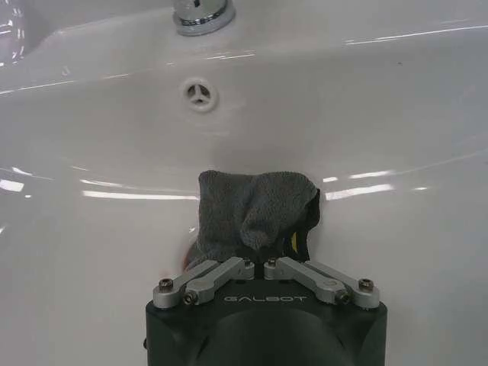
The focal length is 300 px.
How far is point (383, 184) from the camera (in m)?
0.23
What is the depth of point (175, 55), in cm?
21.8
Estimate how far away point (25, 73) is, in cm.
25.9
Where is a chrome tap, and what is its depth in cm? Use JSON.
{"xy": [202, 15], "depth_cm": 21.8}
